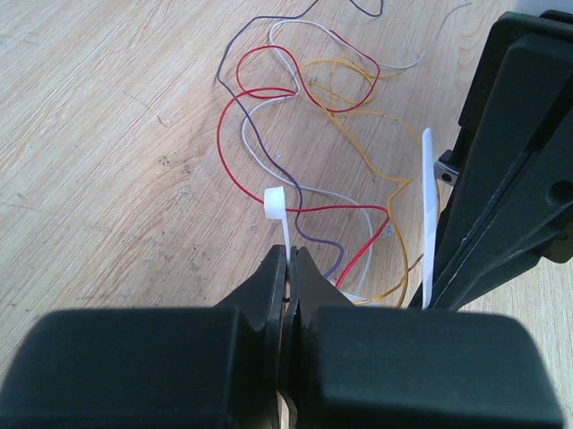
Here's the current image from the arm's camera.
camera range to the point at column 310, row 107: 32.6 cm.
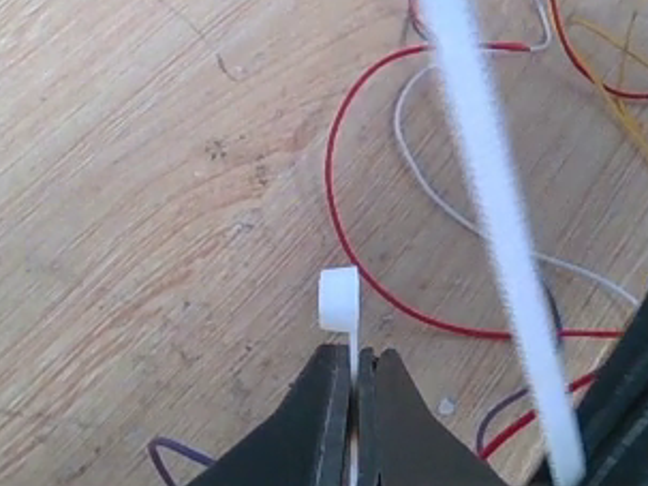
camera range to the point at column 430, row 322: 26.5 cm.
